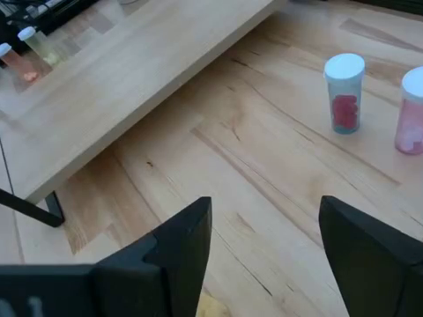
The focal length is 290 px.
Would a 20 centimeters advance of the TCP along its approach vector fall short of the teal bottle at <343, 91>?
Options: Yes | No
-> No
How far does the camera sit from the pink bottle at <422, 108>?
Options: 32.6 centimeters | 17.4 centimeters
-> 17.4 centimeters
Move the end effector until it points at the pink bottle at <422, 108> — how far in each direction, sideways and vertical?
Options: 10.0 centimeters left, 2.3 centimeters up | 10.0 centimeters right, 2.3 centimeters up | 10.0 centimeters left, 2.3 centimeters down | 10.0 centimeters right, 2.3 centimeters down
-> 10.0 centimeters right, 2.3 centimeters up
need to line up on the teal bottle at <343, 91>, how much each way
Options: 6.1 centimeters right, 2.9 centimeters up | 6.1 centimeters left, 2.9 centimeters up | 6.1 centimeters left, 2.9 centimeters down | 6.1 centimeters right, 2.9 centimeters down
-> 6.1 centimeters right, 2.9 centimeters up
